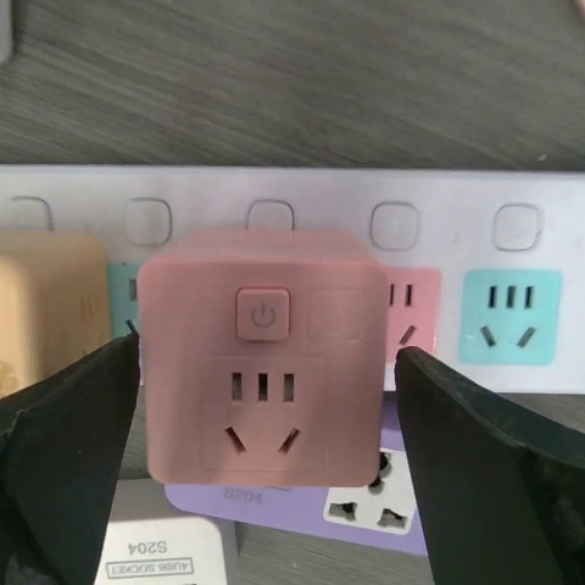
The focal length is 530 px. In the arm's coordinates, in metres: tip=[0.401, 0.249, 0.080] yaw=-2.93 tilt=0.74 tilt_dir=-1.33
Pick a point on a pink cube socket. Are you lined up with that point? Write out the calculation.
Pink cube socket: pixel (263, 299)
Spot straight below the gripper: (265, 353)
Error right in the picture ~ 0.001 m
Error up in the picture ~ 0.019 m
Picture right, in the arm's axes = (cos(yaw), sin(yaw)) = (cos(-2.93), sin(-2.93)) = (-0.978, -0.210)
Picture up, in the arm's axes = (-sin(yaw), cos(yaw)) = (0.210, -0.978)
Move = error right * picture right + error up * picture up = 0.001 * (-0.978, -0.210) + 0.019 * (0.210, -0.978) = (0.003, -0.019) m
Target = tip + move = (0.401, 0.249) + (0.003, -0.019) = (0.404, 0.230) m
Distance to move = sqrt(0.003**2 + (-0.019)**2) = 0.019 m
Lined up (within 0.02 m)? 0.019 < 0.02, so yes
